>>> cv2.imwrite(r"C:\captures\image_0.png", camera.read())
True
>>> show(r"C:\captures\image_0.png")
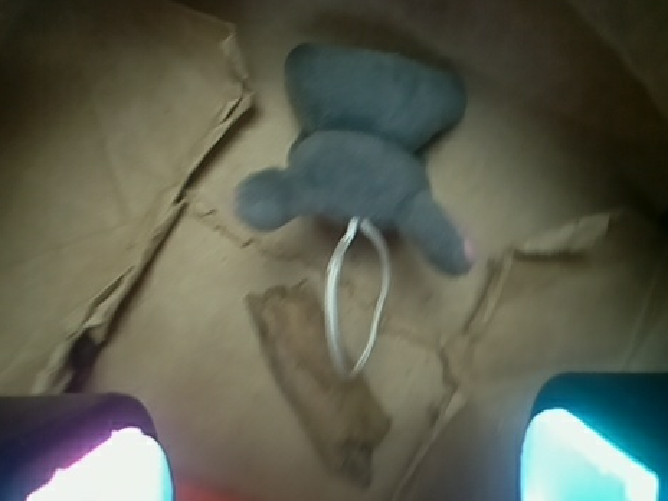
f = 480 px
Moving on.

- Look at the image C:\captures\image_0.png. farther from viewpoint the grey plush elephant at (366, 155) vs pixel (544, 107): pixel (544, 107)
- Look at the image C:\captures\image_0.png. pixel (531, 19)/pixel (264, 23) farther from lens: pixel (264, 23)
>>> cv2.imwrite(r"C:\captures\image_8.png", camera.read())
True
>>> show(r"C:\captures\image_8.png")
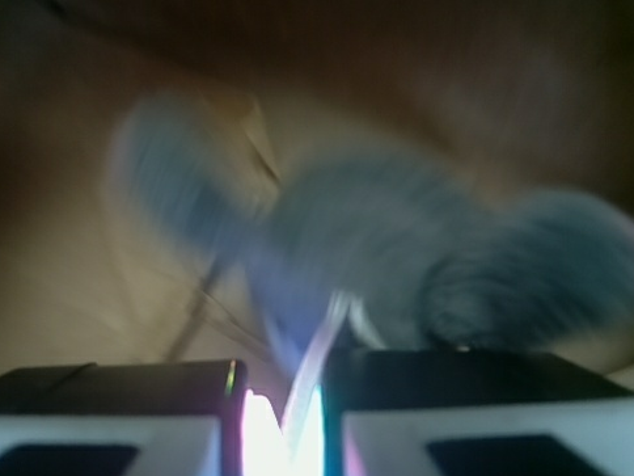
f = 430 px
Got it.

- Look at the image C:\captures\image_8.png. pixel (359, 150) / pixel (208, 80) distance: 5.1 cm
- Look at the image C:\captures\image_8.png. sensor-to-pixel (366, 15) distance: 11.4 cm
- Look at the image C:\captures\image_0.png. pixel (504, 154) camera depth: 15.9 cm
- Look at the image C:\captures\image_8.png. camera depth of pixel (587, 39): 9.7 cm
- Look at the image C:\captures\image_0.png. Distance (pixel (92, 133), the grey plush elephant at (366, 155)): 9.8 cm
